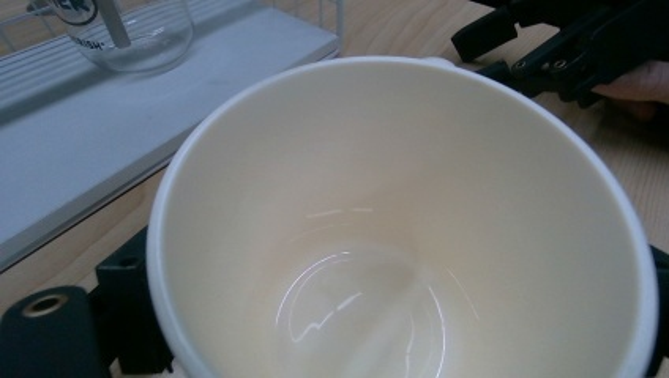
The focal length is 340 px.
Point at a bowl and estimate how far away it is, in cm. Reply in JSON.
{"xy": [396, 233], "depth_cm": 13.6}
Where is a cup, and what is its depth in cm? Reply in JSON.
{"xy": [131, 35], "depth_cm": 19.4}
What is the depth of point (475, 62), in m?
0.265
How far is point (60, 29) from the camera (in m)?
0.282
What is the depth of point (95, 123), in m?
0.192
